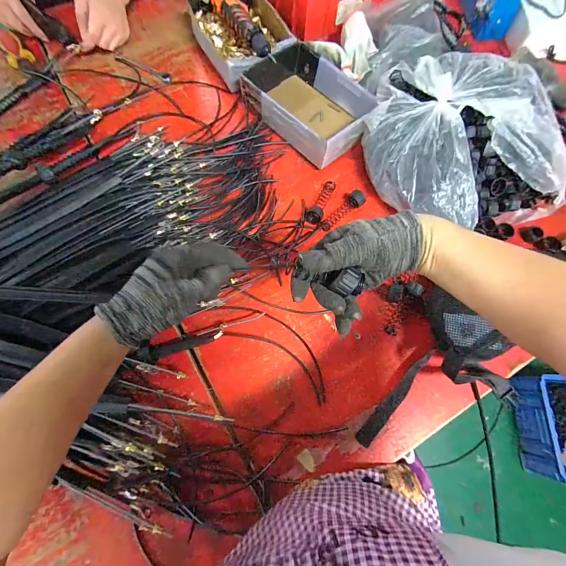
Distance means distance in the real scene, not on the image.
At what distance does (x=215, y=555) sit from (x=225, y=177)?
0.59 metres

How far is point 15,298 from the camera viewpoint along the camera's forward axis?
1.351 ft

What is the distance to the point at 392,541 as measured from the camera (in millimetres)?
246

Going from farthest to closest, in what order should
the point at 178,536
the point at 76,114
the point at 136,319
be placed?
1. the point at 76,114
2. the point at 178,536
3. the point at 136,319

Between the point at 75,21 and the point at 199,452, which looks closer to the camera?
the point at 199,452

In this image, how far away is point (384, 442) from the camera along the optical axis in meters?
0.44

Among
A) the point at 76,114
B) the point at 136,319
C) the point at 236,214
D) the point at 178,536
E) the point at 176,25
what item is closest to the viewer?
the point at 136,319

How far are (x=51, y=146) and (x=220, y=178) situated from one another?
316mm

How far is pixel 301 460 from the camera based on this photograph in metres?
0.43

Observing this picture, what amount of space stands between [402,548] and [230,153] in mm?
626

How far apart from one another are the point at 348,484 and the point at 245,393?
18.8 cm

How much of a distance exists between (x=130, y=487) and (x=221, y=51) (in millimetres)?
859

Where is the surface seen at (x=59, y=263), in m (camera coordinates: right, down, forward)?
(-0.347, -0.031, 0.448)

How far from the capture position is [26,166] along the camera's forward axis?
1.655 ft

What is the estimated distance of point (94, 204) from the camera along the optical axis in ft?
1.57

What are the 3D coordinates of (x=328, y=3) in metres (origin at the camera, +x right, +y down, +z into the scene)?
(0.103, -0.627, 0.646)

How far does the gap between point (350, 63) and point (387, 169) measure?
0.30 meters

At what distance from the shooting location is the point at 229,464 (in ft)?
1.38

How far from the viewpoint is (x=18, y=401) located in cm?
21.4

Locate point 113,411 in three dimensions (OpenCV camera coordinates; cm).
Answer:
(-22.8, 17.4, 38.8)

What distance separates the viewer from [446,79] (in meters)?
0.52

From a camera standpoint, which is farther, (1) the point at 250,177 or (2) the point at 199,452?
(1) the point at 250,177

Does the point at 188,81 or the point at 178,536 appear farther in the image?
the point at 188,81
